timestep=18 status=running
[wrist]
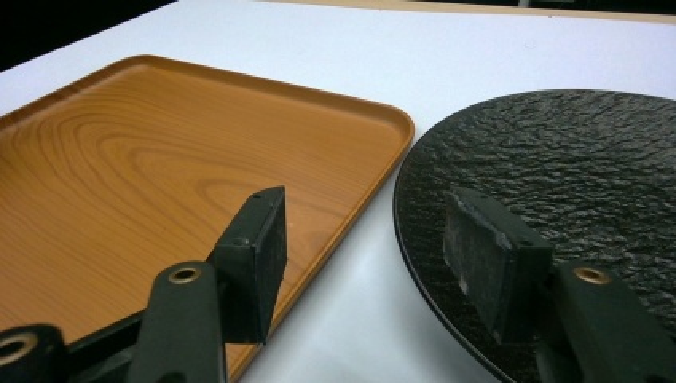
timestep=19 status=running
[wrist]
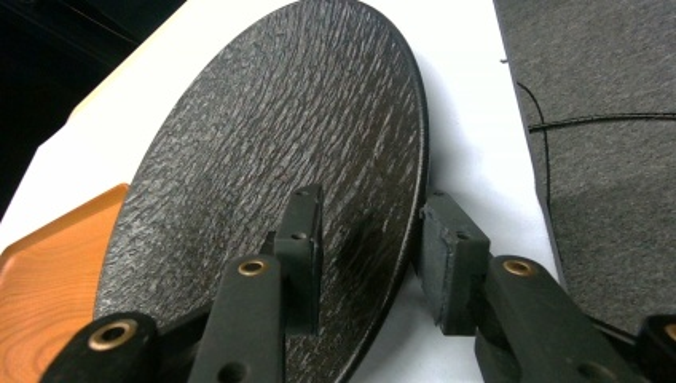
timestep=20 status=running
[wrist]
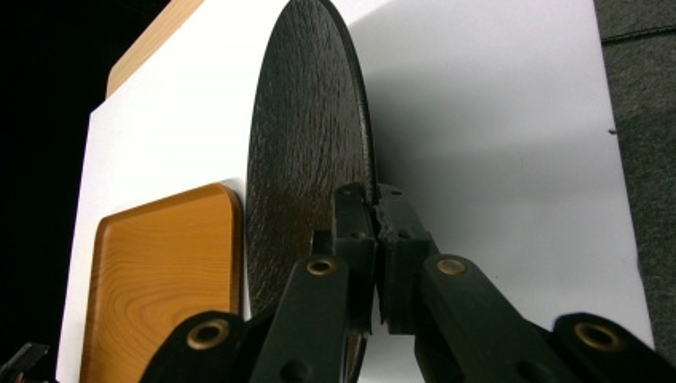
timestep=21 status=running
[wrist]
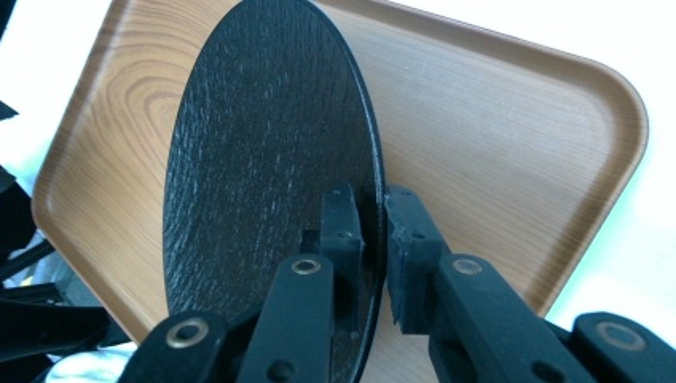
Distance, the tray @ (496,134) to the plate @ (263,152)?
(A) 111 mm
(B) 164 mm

A

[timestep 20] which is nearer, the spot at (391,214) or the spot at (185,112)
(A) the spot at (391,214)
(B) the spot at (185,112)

A

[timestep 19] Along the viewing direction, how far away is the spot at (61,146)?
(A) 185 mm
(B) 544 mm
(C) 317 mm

B

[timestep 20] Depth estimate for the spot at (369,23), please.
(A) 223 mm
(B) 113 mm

A

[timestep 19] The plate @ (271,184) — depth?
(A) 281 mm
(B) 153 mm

B

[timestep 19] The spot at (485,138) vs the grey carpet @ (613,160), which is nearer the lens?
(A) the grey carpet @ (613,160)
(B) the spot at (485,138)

B

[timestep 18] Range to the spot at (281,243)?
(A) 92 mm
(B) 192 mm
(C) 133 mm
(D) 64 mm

A

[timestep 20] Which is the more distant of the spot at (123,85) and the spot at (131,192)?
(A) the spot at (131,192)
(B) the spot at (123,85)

B

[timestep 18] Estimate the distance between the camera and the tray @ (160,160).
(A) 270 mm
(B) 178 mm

A

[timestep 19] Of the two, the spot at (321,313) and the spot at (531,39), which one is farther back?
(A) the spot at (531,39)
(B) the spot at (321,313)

A

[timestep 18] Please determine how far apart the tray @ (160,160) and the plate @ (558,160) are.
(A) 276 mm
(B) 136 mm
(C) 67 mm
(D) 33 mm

A

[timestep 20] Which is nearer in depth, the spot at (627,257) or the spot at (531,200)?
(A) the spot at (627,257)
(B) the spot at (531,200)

A

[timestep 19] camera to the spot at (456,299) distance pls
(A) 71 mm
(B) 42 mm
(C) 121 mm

A

